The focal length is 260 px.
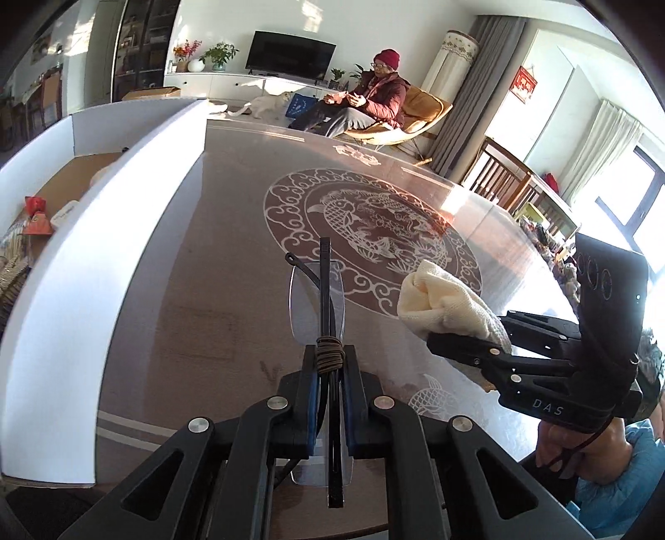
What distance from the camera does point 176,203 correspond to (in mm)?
257

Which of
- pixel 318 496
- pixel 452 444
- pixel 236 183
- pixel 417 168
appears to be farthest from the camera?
pixel 417 168

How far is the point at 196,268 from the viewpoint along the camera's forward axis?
214 mm

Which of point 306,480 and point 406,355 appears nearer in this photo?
point 306,480

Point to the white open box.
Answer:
[104, 233]

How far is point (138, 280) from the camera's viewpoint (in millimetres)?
185

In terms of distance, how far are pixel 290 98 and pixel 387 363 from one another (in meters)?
3.109

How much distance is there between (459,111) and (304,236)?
3.050 m

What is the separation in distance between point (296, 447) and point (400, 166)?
650 millimetres

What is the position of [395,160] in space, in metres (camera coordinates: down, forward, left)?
(-0.342, 0.593, -0.177)

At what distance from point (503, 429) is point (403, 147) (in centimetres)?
299.8

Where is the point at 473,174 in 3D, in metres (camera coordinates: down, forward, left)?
(-1.246, 2.214, -1.553)

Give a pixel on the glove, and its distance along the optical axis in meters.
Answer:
[445, 305], 0.155 meters

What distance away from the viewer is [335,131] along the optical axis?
1.564 metres

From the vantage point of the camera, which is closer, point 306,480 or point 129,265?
point 306,480

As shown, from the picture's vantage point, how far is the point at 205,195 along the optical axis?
0.281 metres

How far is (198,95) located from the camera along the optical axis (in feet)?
6.949

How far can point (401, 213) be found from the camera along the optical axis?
15.64 inches

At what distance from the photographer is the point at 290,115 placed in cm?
233.5
